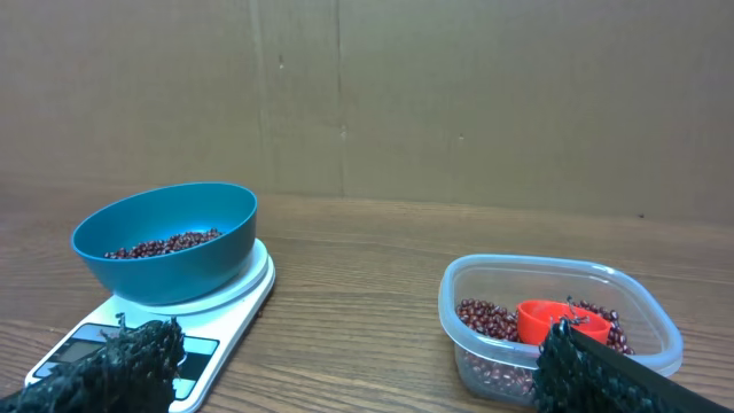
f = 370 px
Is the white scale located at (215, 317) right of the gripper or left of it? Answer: left
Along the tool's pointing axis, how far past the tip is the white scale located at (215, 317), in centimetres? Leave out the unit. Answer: 19.9
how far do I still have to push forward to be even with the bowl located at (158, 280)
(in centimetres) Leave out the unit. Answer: 18.2
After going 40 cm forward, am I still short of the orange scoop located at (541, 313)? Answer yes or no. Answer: no
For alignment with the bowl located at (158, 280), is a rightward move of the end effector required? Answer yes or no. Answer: no
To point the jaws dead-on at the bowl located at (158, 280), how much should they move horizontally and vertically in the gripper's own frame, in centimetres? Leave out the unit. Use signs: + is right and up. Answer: -17.3, -11.5
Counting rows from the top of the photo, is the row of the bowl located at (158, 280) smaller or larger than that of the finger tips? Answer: smaller
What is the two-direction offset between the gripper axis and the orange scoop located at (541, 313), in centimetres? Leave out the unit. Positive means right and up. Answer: +14.5, -13.7
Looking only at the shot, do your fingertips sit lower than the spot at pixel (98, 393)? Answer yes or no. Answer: no
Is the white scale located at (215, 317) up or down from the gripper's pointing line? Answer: down
